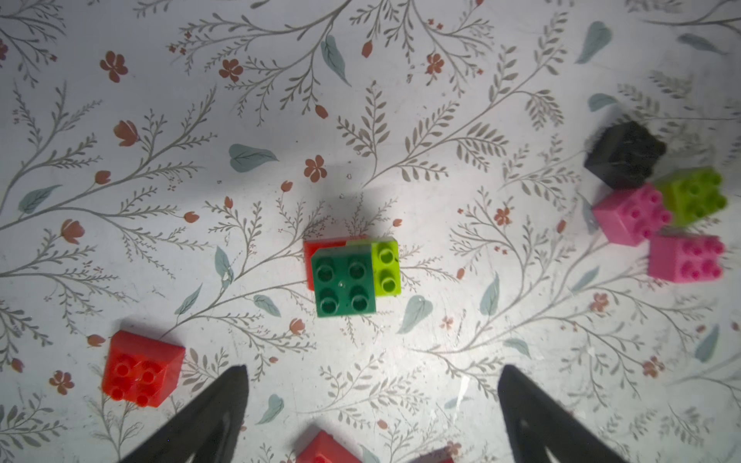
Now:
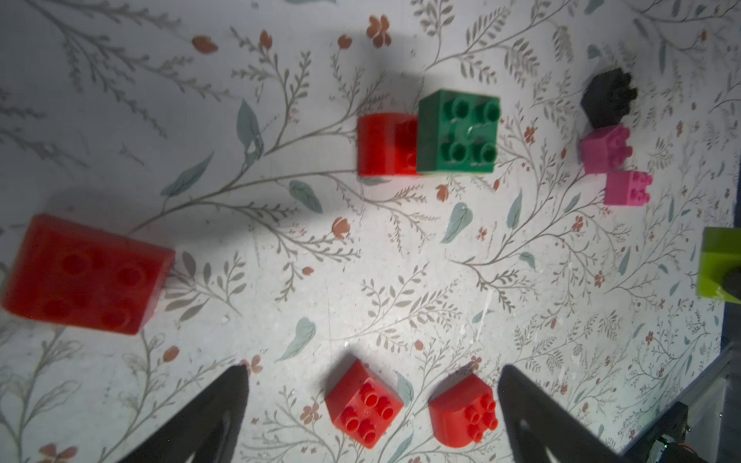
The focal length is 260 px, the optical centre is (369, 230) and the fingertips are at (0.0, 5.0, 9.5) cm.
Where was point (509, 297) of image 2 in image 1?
[492, 385]
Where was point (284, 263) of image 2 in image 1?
[255, 354]
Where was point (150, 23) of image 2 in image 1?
[161, 213]
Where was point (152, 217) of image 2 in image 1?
[171, 328]
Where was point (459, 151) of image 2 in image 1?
[327, 306]
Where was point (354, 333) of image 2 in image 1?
[317, 409]
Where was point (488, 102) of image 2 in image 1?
[350, 265]
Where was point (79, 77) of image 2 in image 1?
[130, 253]
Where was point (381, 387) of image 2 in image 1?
[346, 456]
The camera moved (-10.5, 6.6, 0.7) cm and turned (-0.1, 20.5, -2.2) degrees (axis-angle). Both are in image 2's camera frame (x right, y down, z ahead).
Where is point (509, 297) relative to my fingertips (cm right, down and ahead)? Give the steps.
Match in image 1: (492, 385)
Lens distortion: small
Without the rotation = (492, 385) rotated by (0.1, -20.5, 2.2) degrees = (386, 373)
Disparity in x = 386 − 509 = -123 px
Pixels from centre = 386 − 369 = 17 px
Depth = (focal length × move right − pixels from centre × move ahead) ÷ disparity = (260 × (-10.5) − 17 × 0.7) ÷ (-123) = (-2730 − 11.9) ÷ (-123) = -2741.9 ÷ (-123) = 22.3 cm
Right of the camera ≈ 12.0 cm
Down from the camera ≈ 5.3 cm
From the fingertips = (right, down, depth) − fingertips = (12.0, 5.3, 22.3) − (0.0, 5.0, 9.5) = (12.0, 0.3, 12.8) cm
If I closed now, would that point be between the fingertips? no
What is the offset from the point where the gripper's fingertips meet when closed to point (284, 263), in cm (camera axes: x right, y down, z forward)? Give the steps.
Match in image 1: (255, 354)
Lens distortion: small
Without the rotation = (255, 354) rotated by (0.1, -20.5, 2.2) degrees = (110, 380)
Disparity in x = 110 − 284 = -174 px
Pixels from centre = 110 − 369 = -259 px
Depth = (focal length × move right − pixels from centre × move ahead) ÷ disparity = (260 × (-10.5) − (-259) × 0.7) ÷ (-174) = (-2730 − (-181.3)) ÷ (-174) = -2548.7 ÷ (-174) = 14.6 cm
Right of the camera ≈ -4.8 cm
Down from the camera ≈ 1.7 cm
From the fingertips = (right, down, depth) − fingertips = (-4.8, 1.7, 14.6) − (0.0, 5.0, 9.5) = (-4.8, -3.3, 5.1) cm
If I closed now, would that point be between the fingertips? no
